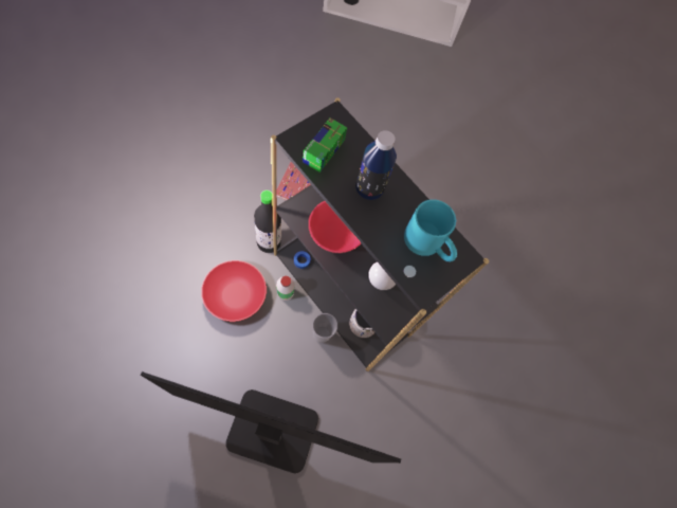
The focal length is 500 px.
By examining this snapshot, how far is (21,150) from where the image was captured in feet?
5.288

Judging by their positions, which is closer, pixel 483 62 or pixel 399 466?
pixel 399 466

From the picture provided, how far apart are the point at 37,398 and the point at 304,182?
981mm

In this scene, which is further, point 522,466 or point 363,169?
point 522,466

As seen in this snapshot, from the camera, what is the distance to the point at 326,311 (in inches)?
59.31

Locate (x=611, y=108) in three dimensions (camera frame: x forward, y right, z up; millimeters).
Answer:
(1951, 1058, 563)

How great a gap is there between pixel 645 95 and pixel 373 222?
64.96 inches

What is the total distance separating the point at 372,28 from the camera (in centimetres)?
197.4

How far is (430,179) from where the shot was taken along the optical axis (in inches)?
68.45

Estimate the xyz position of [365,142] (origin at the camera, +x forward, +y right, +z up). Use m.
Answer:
(1.023, 0.055, 0.226)

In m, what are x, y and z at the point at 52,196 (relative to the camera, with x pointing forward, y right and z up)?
(1.565, -0.888, 0.179)

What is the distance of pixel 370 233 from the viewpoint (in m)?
0.947

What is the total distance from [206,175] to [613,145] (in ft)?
4.860

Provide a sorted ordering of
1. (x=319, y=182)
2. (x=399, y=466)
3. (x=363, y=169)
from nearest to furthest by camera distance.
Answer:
(x=363, y=169) < (x=319, y=182) < (x=399, y=466)

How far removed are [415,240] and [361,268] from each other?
353 millimetres

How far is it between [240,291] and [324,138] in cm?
69.3

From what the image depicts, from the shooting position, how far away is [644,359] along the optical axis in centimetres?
157.4

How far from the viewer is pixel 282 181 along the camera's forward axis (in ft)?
5.443

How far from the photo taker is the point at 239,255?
1558 millimetres

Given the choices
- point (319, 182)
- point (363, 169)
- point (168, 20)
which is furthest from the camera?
point (168, 20)

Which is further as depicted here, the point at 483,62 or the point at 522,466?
the point at 483,62

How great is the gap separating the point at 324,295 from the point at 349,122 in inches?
24.87

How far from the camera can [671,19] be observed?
2.181 meters
